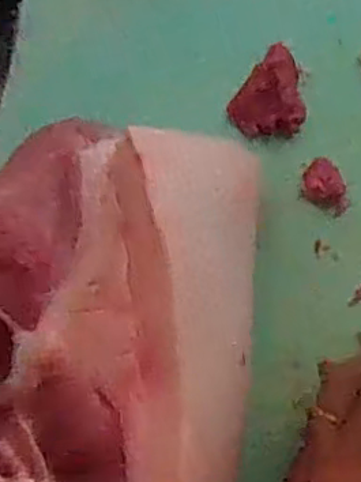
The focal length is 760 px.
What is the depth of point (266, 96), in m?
0.349
